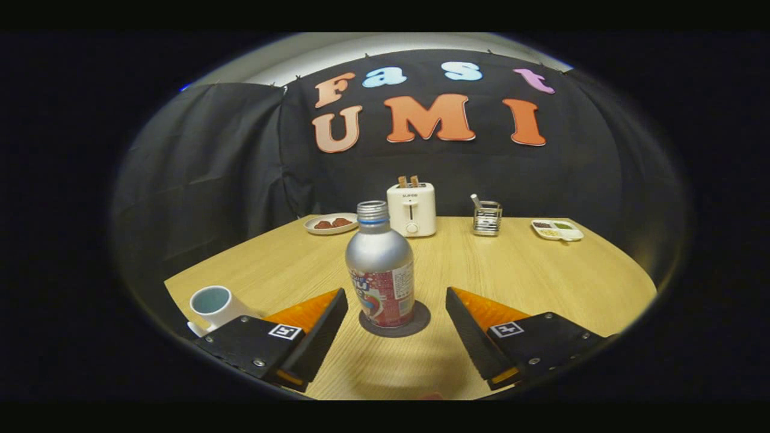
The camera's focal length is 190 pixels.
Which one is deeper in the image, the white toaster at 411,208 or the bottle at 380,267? white toaster
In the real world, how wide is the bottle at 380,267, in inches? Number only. 2.7
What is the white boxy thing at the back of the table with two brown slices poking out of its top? It's a toaster with two slices of bread in it.
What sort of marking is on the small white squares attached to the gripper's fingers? They carry blocky black-and-white patterns, like the square tags used for visual tracking.
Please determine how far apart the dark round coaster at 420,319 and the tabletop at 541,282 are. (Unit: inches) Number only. 10.2
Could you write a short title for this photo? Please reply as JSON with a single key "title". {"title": "Gripper Reaching Toward a Metal Bottle on a Wooden Table"}
